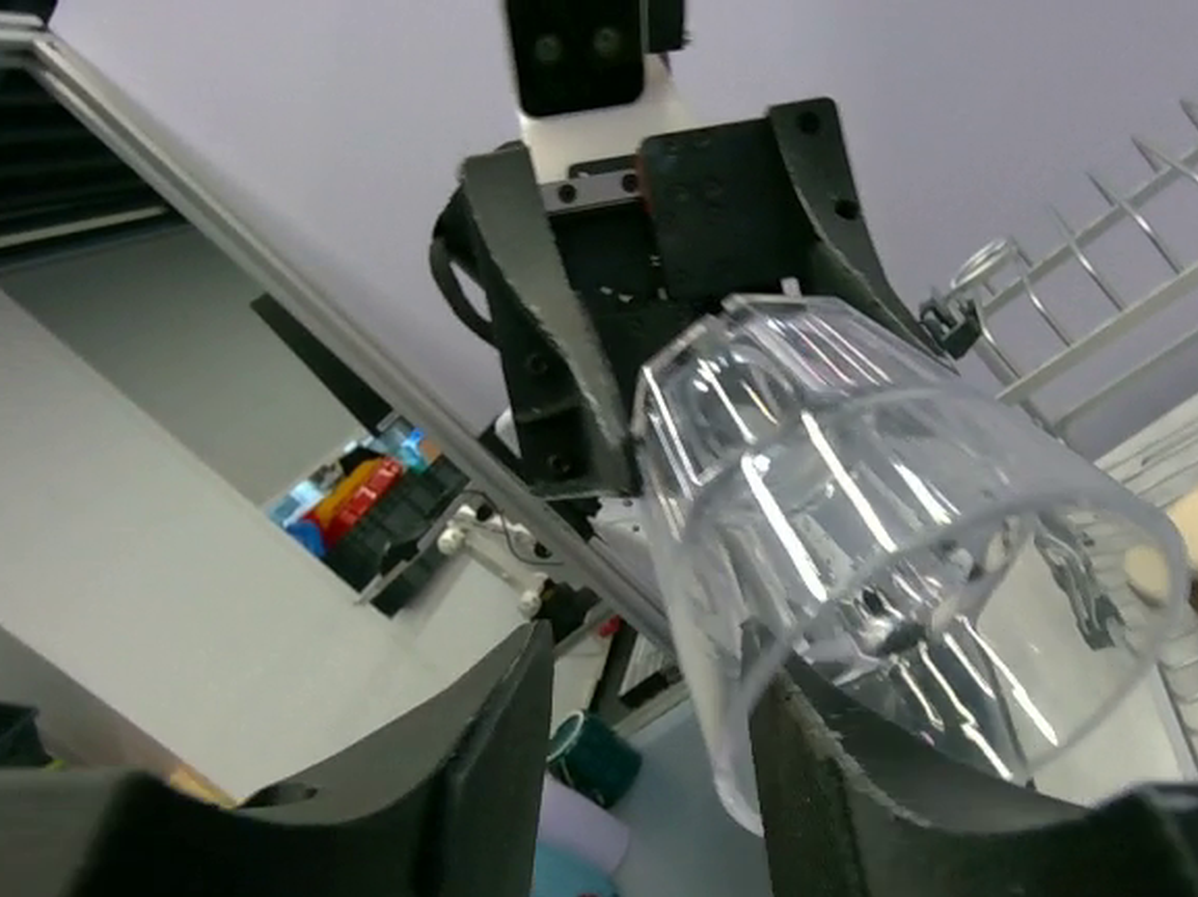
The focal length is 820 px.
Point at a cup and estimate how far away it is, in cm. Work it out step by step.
Location: (578, 825)
Edge pixels: (563, 850), (593, 803)
Apparent size = sqrt((593 - 563)^2 + (850 - 803)^2) = 56 px
Actual size: about 5.5 cm
Distance = focal length * actual size / apparent size = 820 * 5.5 / 56 = 80.5 cm
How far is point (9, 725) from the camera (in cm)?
190.1
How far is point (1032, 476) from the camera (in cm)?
10.9
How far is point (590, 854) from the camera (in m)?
0.790
